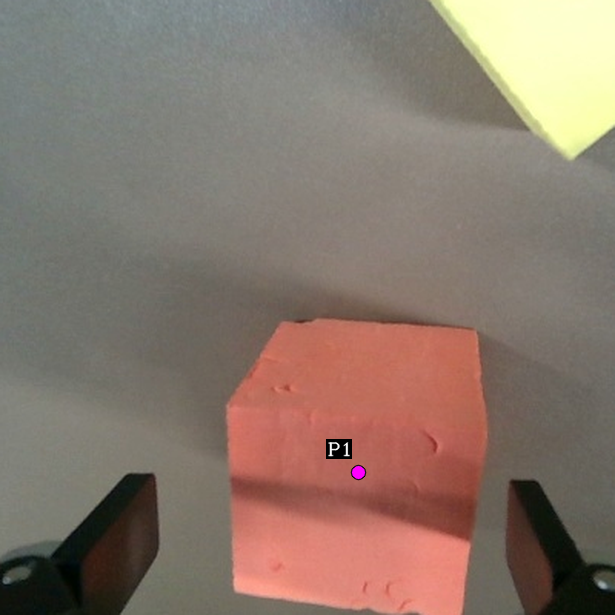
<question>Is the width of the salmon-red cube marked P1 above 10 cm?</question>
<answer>No</answer>
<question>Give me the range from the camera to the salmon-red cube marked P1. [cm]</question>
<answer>14.1 cm</answer>
